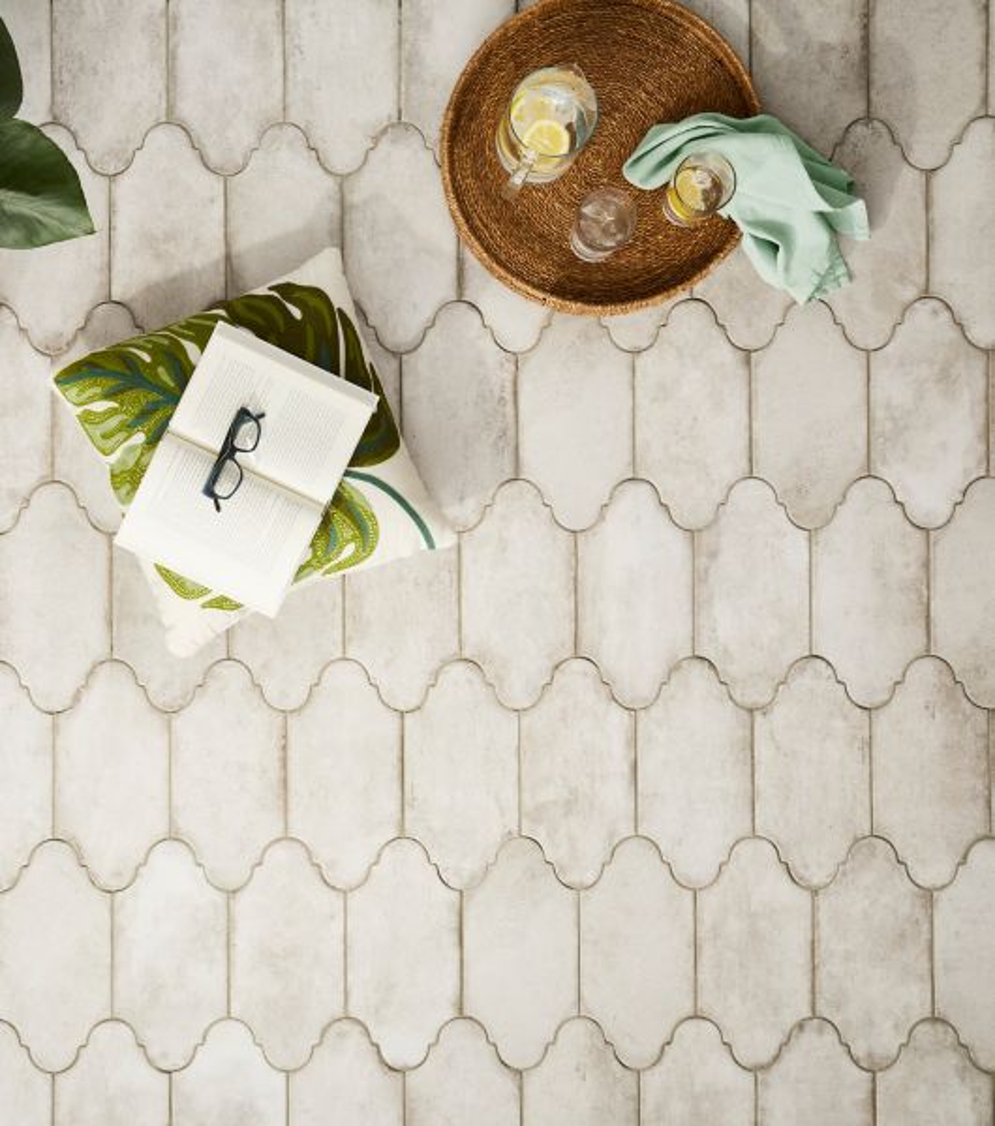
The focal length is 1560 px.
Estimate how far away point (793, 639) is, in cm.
227.5
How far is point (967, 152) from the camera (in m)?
2.26
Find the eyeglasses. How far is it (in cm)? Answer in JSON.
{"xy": [229, 456], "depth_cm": 207.4}
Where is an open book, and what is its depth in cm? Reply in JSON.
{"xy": [269, 473], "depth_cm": 208.5}
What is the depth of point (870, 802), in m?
2.28
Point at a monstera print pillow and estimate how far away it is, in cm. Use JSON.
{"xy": [153, 396], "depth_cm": 208.7}
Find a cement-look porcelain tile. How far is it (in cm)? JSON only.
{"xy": [691, 413], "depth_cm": 227.0}
